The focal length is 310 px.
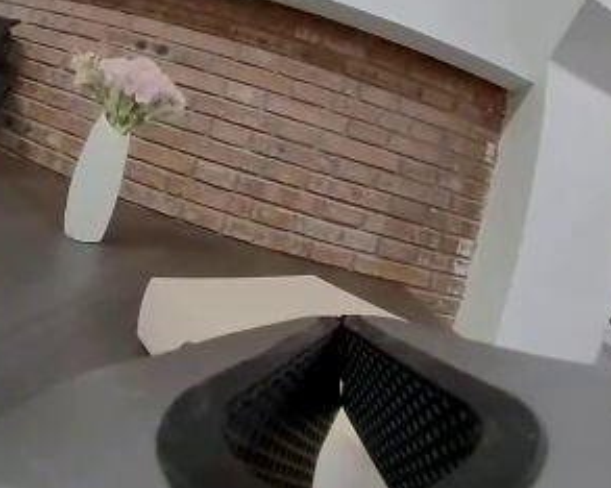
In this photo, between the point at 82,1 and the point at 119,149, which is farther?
the point at 82,1

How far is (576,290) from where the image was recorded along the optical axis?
2.449 ft

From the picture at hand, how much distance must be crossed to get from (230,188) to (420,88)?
0.65 metres

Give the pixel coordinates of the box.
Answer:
(232,307)

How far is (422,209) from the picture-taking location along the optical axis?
2.930 ft

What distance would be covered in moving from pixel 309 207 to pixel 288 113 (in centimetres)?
27.5

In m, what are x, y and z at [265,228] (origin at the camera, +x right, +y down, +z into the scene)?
(-0.110, -0.041, 0.881)

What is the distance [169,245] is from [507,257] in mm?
829

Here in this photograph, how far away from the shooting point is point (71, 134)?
2.705ft

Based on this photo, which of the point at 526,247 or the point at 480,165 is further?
the point at 480,165

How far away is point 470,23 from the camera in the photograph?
2.216ft

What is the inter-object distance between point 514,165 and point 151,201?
106.1cm

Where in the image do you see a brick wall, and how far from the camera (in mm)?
[299,119], 838 mm

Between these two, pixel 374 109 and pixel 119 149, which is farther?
pixel 374 109

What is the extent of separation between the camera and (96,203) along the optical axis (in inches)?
18.29

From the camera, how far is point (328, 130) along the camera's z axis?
845 mm

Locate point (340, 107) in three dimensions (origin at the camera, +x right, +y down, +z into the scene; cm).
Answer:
(9.9, -38.9, 83.6)

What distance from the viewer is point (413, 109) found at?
84.4cm

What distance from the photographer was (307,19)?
2.582 ft
